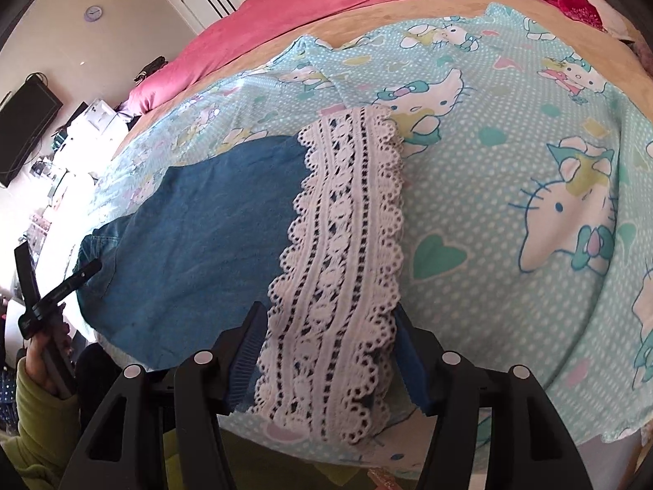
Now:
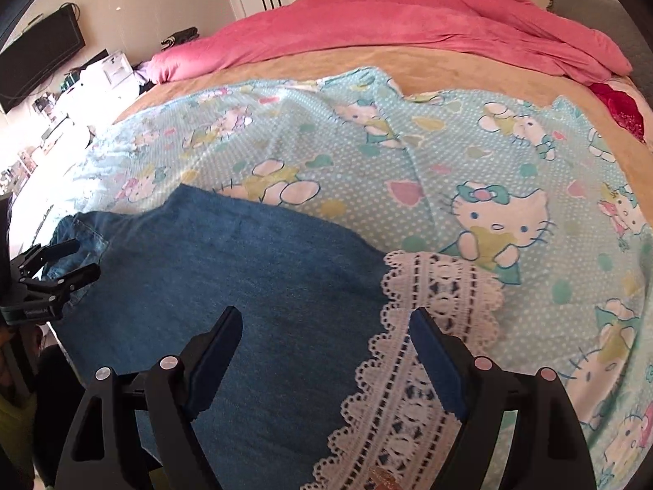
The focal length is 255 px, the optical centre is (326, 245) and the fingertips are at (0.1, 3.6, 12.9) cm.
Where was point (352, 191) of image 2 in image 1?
[291, 126]
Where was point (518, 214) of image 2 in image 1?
[436, 94]
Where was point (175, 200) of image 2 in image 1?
[168, 179]
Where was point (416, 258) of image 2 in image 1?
[320, 130]
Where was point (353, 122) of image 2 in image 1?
[293, 81]
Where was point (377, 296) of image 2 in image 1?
[303, 172]
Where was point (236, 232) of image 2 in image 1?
[211, 175]
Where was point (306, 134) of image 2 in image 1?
[259, 103]
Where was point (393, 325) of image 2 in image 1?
[312, 186]
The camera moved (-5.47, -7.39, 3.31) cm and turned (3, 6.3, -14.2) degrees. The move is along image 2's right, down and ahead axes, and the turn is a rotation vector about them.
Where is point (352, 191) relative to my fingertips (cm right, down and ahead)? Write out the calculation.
In image 1: (291, 126)
Lens distortion: small
Without the rotation = (291, 126) rotated by (-3, -6.3, 14.2) degrees = (292, 132)
Shift in x = 292 − 352 = -60 px
Pixels from centre = 292 − 326 = -34 px
Depth = (focal length × move right − pixels from centre × move ahead) ÷ shift = (255 × (-5.47) − (-34) × 3.31) ÷ (-60) = (-1394.85 − (-112.54)) ÷ (-60) = -1282.31 ÷ (-60) = 21.4 cm
Right of the camera = (x − centre x) × depth ÷ focal length = (352 − 326) × 21.4 ÷ 255 = 2.2 cm
Down from the camera = (y − centre y) × depth ÷ focal length = (191 − 245) × 21.4 ÷ 255 = -4.5 cm
Offset = (right, down, depth) − fingertips = (2.2, -4.5, 21.4) − (0.1, 3.6, 12.9) = (2.1, -8.1, 8.5) cm
Would the fingertips close on that exact spot? no
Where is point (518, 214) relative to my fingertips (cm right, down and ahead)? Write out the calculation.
In image 1: (436, 94)
Lens distortion: too large to triangulate
Depth ≈ 16.9 cm
Right of the camera ≈ 16.2 cm
Down from the camera ≈ -2.6 cm
Offset = (right, down, depth) − fingertips = (16.2, -2.6, 16.9) − (0.1, 3.6, 12.9) = (16.1, -6.2, 4.0) cm
Would the fingertips close on that exact spot? no
